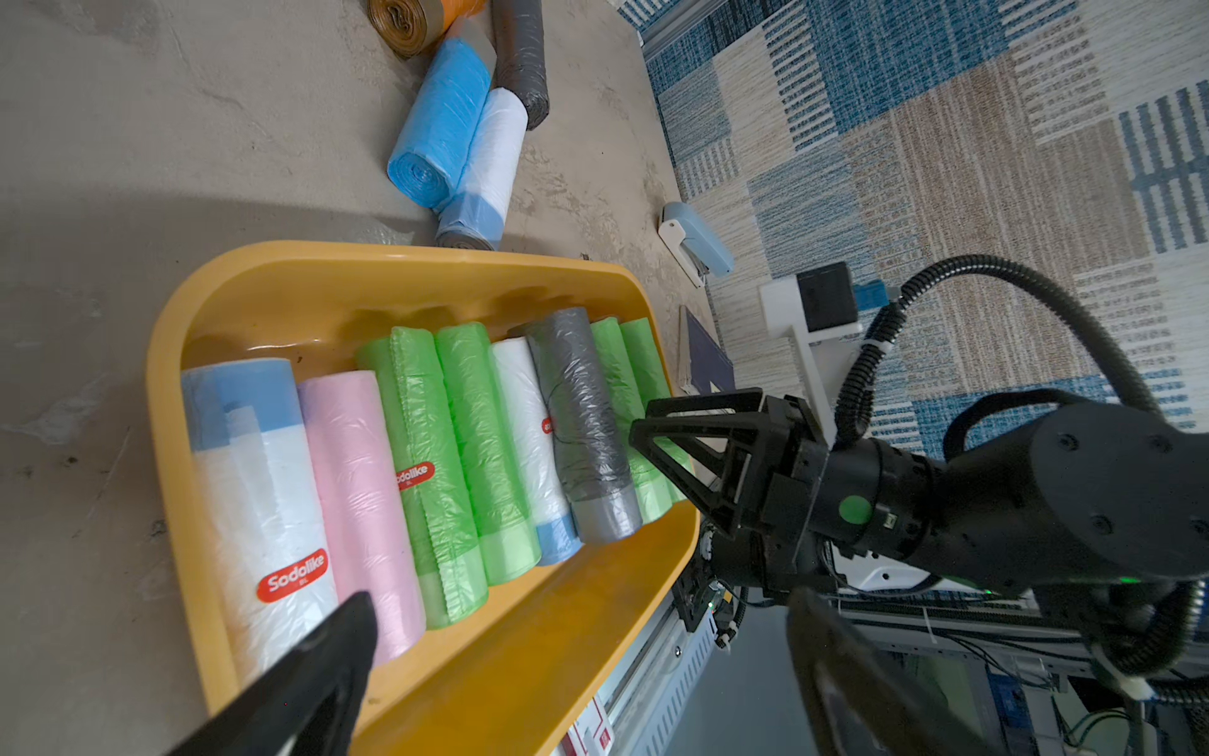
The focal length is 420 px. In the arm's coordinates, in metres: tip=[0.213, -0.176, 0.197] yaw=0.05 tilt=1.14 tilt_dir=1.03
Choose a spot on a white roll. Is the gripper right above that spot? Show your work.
White roll: at (518, 373)
Going straight down, the gripper lands at: (329, 581)
Error right in the picture ~ 0.095 m
Error up in the picture ~ 0.116 m
Picture right, in the arm's axes = (cos(yaw), sin(yaw)) = (cos(0.05), sin(0.05)) = (0.999, 0.050)
Picture up, in the arm's axes = (-sin(yaw), cos(yaw)) = (-0.050, 0.999)
Move = error right * picture right + error up * picture up = 0.095 * (0.999, 0.050) + 0.116 * (-0.050, 0.999) = (0.089, 0.121) m
Target = tip + move = (0.213, -0.176) + (0.089, 0.121) = (0.302, -0.055) m
Length of the move = sqrt(0.089**2 + 0.121**2) = 0.150 m
Lined up (within 0.02 m)? 0.150 >= 0.02, so no
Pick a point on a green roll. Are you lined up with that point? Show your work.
Green roll: at (405, 363)
Going straight down, the gripper lands at: (329, 581)
Error right in the picture ~ 0.016 m
Error up in the picture ~ 0.098 m
Picture right, in the arm's axes = (cos(yaw), sin(yaw)) = (cos(0.05), sin(0.05)) = (0.999, 0.050)
Picture up, in the arm's axes = (-sin(yaw), cos(yaw)) = (-0.050, 0.999)
Move = error right * picture right + error up * picture up = 0.016 * (0.999, 0.050) + 0.098 * (-0.050, 0.999) = (0.011, 0.099) m
Target = tip + move = (0.213, -0.176) + (0.011, 0.099) = (0.224, -0.077) m
Length of the move = sqrt(0.011**2 + 0.099**2) = 0.100 m
Lined up (within 0.02 m)? 0.100 >= 0.02, so no
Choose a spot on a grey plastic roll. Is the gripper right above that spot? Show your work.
Grey plastic roll: at (589, 452)
Going straight down, the gripper lands at: (329, 581)
Error right in the picture ~ 0.136 m
Error up in the picture ~ 0.067 m
Picture right, in the arm's axes = (cos(yaw), sin(yaw)) = (cos(0.05), sin(0.05)) = (0.999, 0.050)
Picture up, in the arm's axes = (-sin(yaw), cos(yaw)) = (-0.050, 0.999)
Move = error right * picture right + error up * picture up = 0.136 * (0.999, 0.050) + 0.067 * (-0.050, 0.999) = (0.133, 0.074) m
Target = tip + move = (0.213, -0.176) + (0.133, 0.074) = (0.346, -0.102) m
Length of the move = sqrt(0.133**2 + 0.074**2) = 0.152 m
Lined up (within 0.02 m)? 0.152 >= 0.02, so no
